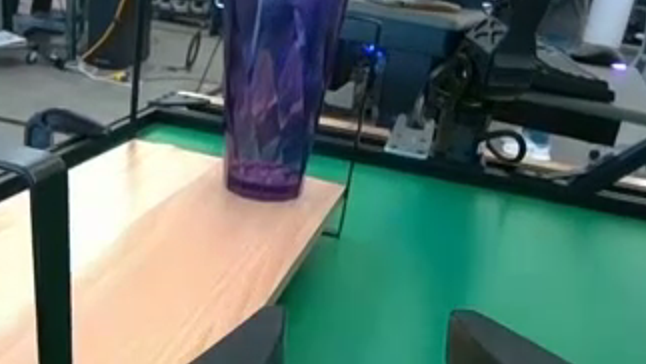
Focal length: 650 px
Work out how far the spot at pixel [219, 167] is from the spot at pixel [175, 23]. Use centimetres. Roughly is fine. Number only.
340

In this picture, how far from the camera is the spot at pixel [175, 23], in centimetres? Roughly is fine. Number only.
374

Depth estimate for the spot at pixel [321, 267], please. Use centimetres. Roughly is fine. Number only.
49

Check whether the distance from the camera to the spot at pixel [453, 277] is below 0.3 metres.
no

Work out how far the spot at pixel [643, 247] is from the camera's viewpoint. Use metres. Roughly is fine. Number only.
0.63

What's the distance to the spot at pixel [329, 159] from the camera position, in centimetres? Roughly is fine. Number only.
75

